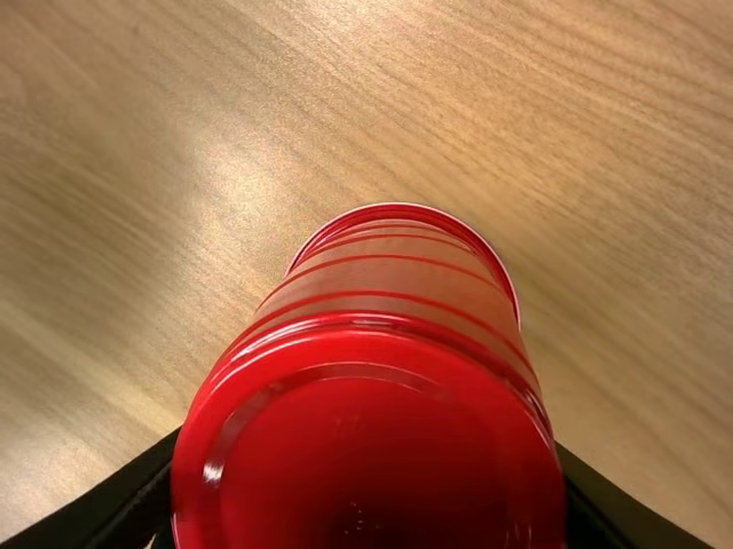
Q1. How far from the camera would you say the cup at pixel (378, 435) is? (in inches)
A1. 2.7 inches

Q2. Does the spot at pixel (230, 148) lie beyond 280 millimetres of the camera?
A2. no

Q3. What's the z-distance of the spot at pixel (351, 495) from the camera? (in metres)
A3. 0.070 metres

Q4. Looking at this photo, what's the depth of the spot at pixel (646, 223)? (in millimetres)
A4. 165 millimetres

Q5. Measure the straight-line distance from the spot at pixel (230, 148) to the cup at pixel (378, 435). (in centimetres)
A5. 14.2 centimetres

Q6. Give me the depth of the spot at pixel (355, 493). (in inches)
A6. 2.8 inches

